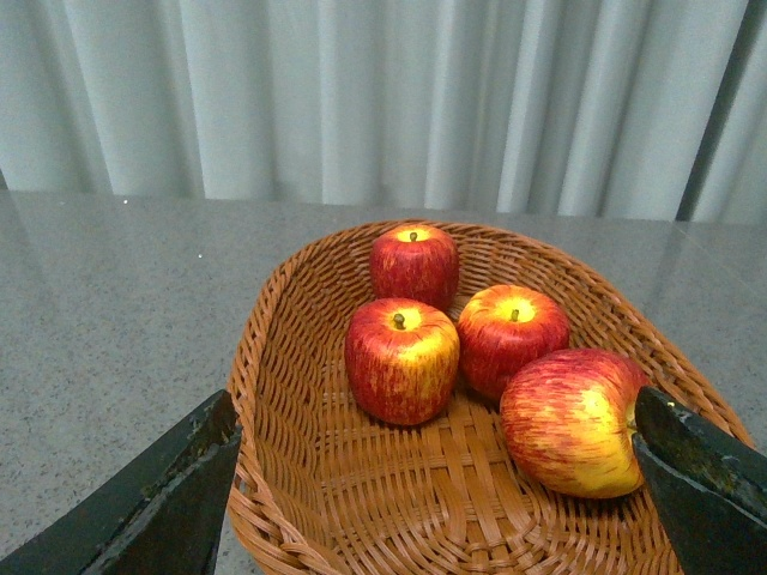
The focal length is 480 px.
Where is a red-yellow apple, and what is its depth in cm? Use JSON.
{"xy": [509, 326], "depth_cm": 26.9}
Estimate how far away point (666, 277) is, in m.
0.494
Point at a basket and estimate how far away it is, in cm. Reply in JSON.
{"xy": [339, 491], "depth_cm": 24.8}
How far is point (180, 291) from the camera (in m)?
0.447
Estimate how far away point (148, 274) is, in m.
0.475
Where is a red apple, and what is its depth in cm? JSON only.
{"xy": [400, 346], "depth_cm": 26.2}
